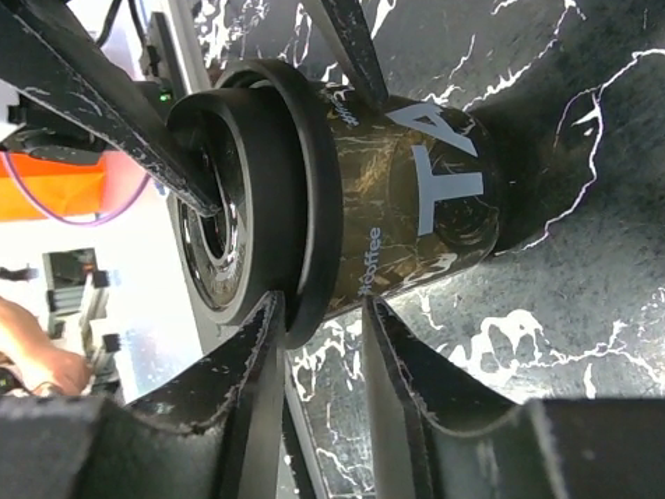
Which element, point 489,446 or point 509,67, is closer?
point 489,446

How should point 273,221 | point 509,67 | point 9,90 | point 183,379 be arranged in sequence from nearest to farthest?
point 183,379
point 273,221
point 509,67
point 9,90

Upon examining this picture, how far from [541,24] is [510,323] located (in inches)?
4.25

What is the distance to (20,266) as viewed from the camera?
3.00m

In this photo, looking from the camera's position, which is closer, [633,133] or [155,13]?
[633,133]

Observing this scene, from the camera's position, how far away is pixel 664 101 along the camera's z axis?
0.15 metres

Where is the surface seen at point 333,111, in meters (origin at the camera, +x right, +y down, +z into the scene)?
(0.000, -0.038, 0.149)

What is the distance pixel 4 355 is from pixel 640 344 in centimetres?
111.0

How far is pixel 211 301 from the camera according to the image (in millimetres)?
170

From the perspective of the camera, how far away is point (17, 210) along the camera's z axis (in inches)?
31.24

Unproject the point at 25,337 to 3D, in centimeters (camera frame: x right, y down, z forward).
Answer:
(-56.2, 16.1, 100.0)

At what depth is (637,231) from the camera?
0.538 ft

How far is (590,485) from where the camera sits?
0.101 feet

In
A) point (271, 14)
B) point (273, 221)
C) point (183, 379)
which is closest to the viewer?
point (183, 379)

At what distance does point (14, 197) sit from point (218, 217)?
73.6 cm

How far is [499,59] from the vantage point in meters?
0.20

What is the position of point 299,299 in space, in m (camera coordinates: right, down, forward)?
(-0.009, 0.013, 0.144)

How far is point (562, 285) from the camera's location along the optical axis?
188 mm

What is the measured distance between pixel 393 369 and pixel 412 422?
0.03m

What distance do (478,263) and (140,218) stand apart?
0.53 metres

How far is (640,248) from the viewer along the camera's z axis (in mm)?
164

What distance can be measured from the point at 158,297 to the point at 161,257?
0.06 m

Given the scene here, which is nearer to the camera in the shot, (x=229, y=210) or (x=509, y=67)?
(x=229, y=210)
